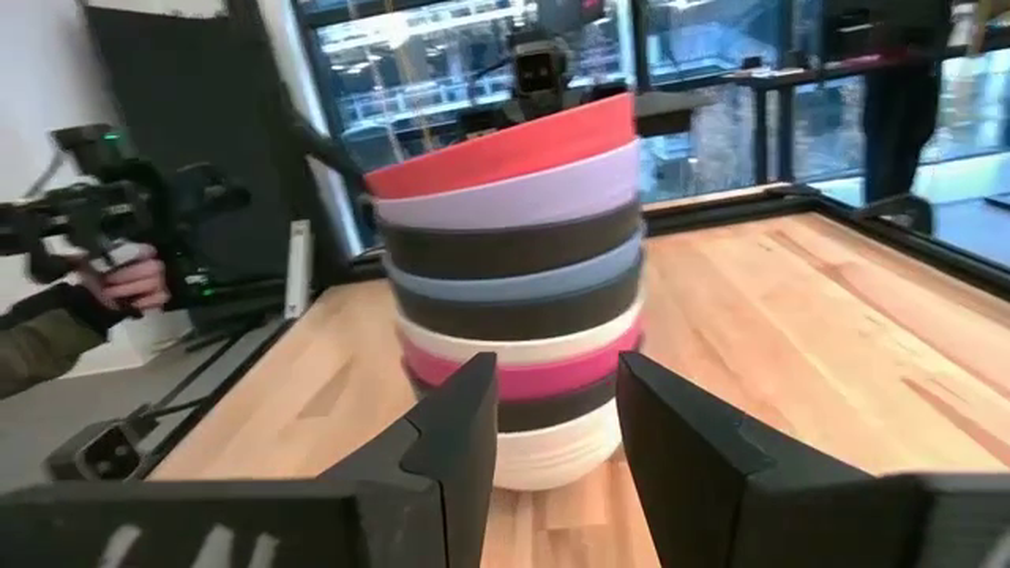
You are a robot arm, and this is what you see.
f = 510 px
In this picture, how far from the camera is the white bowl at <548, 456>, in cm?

26.1 centimetres

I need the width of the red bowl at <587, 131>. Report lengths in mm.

18 millimetres

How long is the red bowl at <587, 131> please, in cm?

12.6 centimetres

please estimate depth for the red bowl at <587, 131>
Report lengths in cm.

21.8 centimetres

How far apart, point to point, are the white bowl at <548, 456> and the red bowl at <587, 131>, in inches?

6.3 inches

